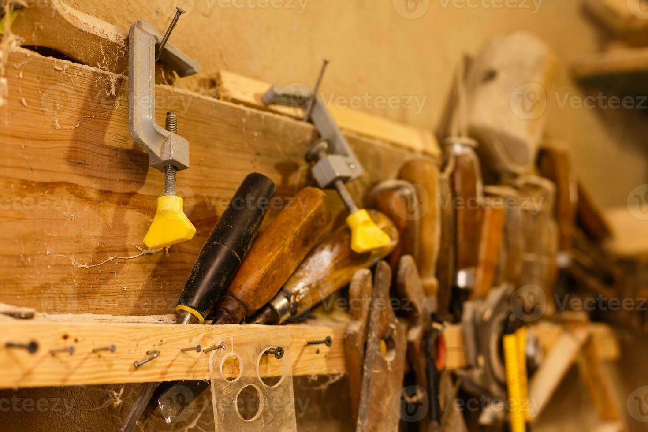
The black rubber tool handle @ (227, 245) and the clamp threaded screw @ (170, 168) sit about 74 millimeters from each other.
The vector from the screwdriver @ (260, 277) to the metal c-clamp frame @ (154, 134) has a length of 138 millimeters.
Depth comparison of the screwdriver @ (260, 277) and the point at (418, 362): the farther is the point at (418, 362).
